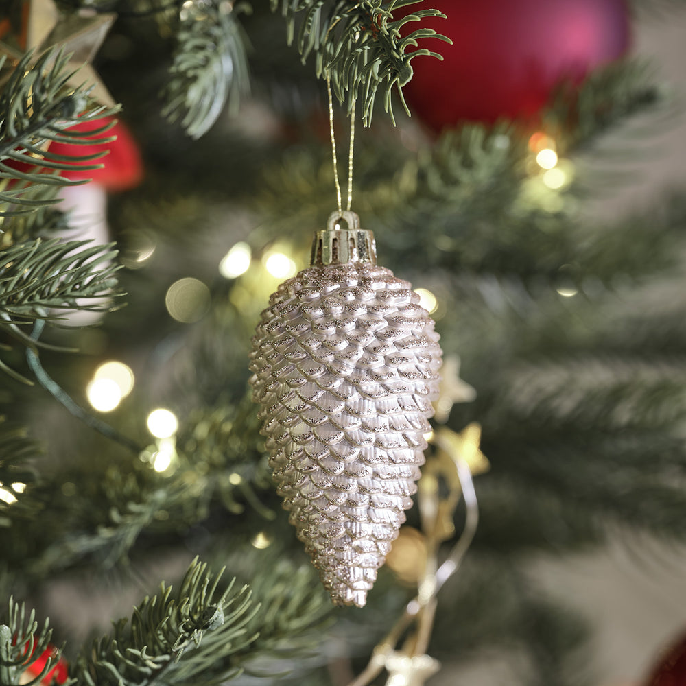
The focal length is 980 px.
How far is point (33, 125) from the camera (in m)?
0.20
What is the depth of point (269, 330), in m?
0.23
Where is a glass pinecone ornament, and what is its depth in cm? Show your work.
Pixel: (346, 404)
Edge pixels: (346, 212), (348, 604)
Size in pixels = √((348 - 346)² + (604 - 212)²) = 392 px
Physical size ≈ 9.2 cm
Distance from the camera = focal length × physical size / size in pixels = 980 × 9.2 / 392 = 23.0 cm
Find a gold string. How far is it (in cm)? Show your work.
Pixel: (333, 147)
Edge pixels: (328, 73), (348, 210)
Size in pixels = √((348 - 328)² + (210 - 73)²) = 138 px
Physical size ≈ 3.4 cm
Distance from the camera = focal length × physical size / size in pixels = 980 × 3.4 / 138 = 24.1 cm
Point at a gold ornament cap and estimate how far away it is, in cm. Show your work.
Pixel: (343, 242)
Edge pixels: (312, 246), (373, 239)
Size in pixels = √((373 - 312)² + (246 - 239)²) = 61 px
Physical size ≈ 1.5 cm
Distance from the camera = focal length × physical size / size in pixels = 980 × 1.5 / 61 = 24.1 cm
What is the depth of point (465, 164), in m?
0.31
